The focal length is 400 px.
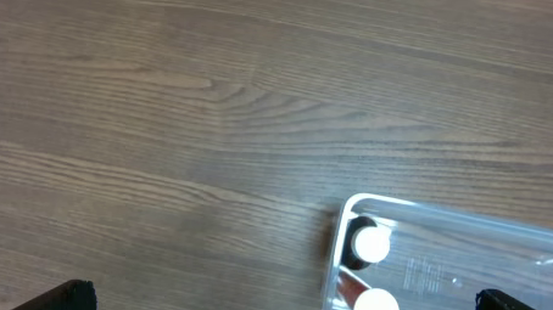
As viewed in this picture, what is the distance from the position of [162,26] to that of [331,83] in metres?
0.214

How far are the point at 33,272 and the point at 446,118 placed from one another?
19.56 inches

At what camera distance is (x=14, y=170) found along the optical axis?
1.451ft

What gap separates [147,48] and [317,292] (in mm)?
343

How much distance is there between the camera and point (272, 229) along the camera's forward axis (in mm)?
439

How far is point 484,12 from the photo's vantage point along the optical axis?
49.8cm

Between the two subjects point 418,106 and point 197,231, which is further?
point 418,106

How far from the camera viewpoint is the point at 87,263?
0.426 metres

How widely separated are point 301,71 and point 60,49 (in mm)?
286

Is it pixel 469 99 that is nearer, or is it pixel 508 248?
pixel 508 248

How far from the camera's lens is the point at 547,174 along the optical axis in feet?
1.516

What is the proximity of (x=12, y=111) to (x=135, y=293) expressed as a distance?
25.1 cm

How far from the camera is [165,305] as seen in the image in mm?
421

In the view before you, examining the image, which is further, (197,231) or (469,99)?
(469,99)

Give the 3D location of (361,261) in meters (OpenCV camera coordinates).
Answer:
(0.075, 0.095, 0.347)

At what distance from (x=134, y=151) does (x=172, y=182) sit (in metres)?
0.057

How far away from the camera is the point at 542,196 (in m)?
0.457

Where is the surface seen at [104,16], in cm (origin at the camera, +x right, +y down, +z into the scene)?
(-20.7, -16.6, 48.0)

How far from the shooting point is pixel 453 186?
455mm

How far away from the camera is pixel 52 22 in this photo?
1.562 ft

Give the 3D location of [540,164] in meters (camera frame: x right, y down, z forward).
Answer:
(0.315, 0.012, 0.464)
